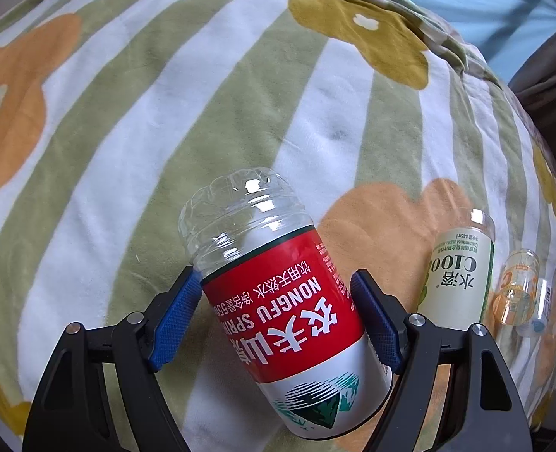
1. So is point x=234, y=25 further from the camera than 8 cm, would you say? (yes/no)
yes
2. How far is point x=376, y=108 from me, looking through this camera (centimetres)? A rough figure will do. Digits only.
21
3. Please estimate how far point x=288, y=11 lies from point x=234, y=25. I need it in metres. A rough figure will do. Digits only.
0.09
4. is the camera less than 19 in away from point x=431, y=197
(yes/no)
yes
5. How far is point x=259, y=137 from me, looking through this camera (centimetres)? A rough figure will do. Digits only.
17
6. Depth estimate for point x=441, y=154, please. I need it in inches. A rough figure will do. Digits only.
9
